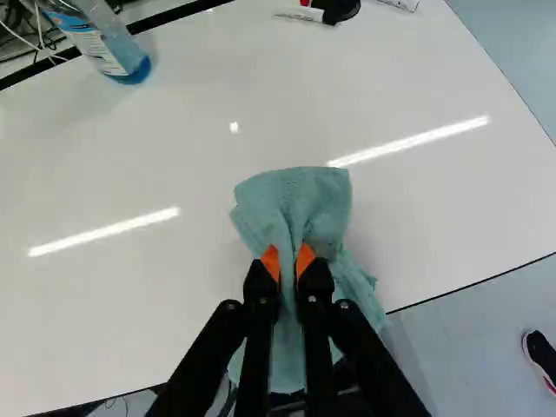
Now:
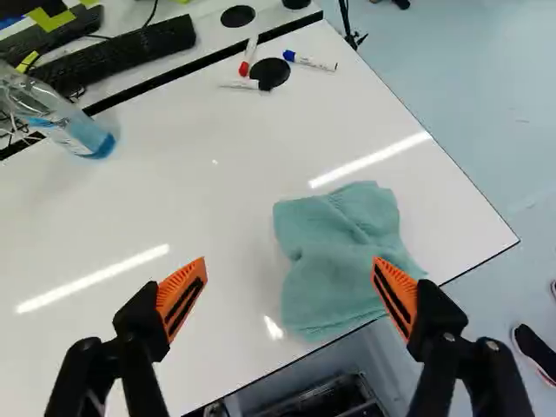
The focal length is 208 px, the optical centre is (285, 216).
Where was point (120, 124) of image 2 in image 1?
[157, 50]
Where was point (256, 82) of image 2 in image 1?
[321, 12]
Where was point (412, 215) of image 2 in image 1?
[495, 186]
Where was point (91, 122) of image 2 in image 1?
[129, 40]
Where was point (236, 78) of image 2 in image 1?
[297, 6]
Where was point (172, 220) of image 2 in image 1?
[213, 159]
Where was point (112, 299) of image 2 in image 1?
[142, 237]
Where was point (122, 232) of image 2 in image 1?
[156, 166]
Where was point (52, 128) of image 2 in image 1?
[88, 33]
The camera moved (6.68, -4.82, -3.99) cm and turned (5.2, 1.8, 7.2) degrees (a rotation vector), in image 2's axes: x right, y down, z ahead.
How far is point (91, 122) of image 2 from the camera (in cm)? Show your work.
In image 1: (129, 40)
Lens distortion: too large to triangulate
Depth by eye ≈ 36.8 cm
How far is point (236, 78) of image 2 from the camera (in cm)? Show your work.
In image 1: (297, 6)
Lens distortion: too large to triangulate
Depth by eye ≈ 44.4 cm
